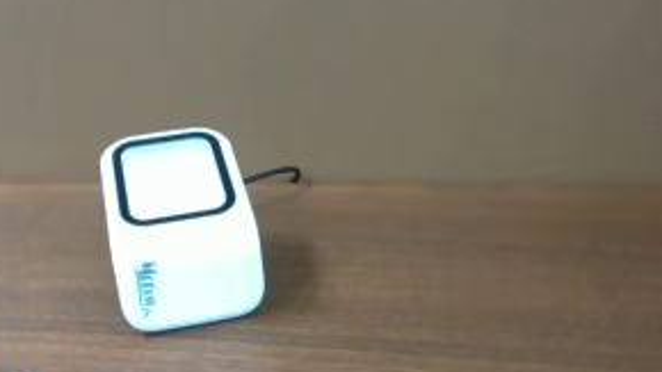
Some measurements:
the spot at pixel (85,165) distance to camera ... 26.2 inches
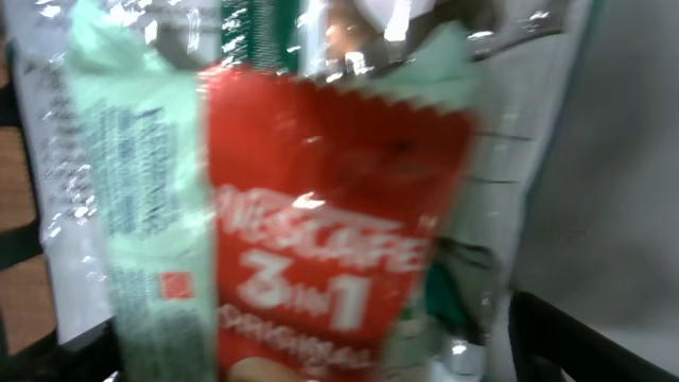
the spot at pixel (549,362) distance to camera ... 3.0 inches
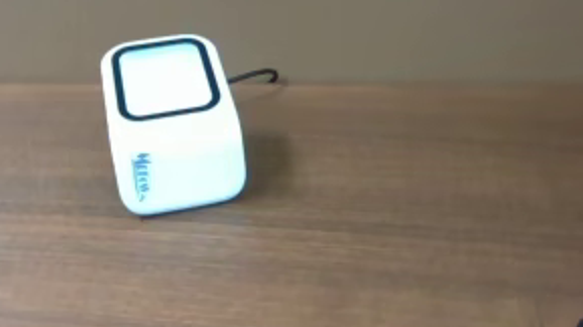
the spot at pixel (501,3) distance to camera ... 22.5 inches
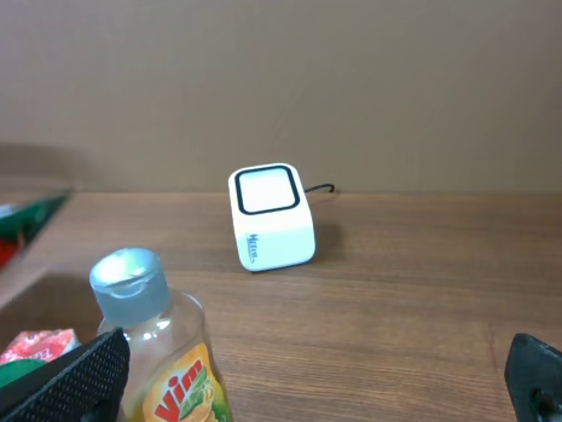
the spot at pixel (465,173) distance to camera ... 22.2 inches
